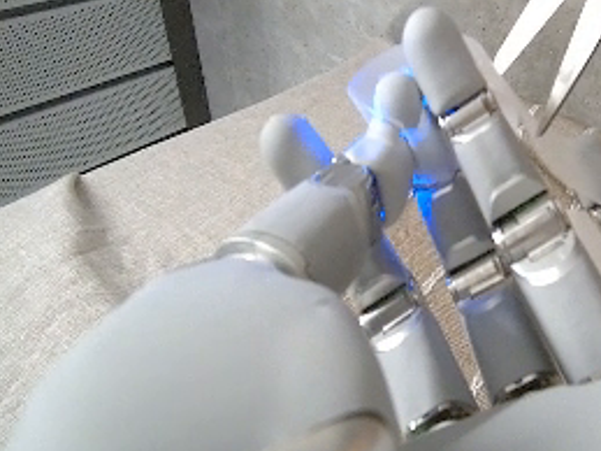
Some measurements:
What's the 3D distance the spot at pixel (553, 308) to the spot at pixel (407, 310)? In inches, please. Number only.
1.7
Could you estimate how far the spot at pixel (165, 17) is from the camera? In inches, please. Number only.
60.1
Tell me: the spot at pixel (19, 368) or the spot at pixel (330, 56), which is nearer the camera?
spot at pixel (19, 368)
Camera distance of the spot at pixel (19, 189)? In inches, please. Number only.
58.6
Compute the norm of the vector from the spot at pixel (330, 56) to the spot at pixel (467, 80). In inches, please. Number only.
45.7
